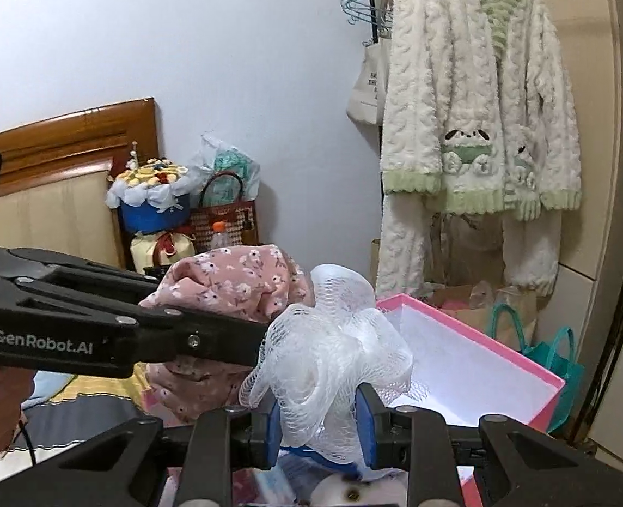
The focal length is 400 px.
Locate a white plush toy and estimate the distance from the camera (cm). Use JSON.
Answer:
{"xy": [352, 494], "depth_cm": 22.8}

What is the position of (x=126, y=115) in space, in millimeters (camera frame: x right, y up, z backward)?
(-563, 436, -1107)

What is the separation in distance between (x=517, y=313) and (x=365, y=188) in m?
0.73

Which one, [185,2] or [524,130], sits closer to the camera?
[524,130]

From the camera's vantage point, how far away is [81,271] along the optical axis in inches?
7.04

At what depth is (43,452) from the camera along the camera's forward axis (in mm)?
586

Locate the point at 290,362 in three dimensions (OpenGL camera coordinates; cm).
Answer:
(-0.7, -3.8, -13.8)

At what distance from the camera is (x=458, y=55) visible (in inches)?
30.01

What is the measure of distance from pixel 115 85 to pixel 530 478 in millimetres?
1341

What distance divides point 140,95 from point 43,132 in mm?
329

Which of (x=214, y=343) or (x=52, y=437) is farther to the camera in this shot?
(x=52, y=437)

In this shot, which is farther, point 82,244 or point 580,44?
point 82,244

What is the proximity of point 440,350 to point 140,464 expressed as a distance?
1.192ft

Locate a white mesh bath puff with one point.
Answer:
(329,343)

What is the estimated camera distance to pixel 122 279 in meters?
0.19

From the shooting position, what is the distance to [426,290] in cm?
119.4

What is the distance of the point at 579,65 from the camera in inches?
32.59

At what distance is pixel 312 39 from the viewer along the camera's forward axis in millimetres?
1243

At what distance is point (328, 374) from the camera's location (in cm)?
13.6
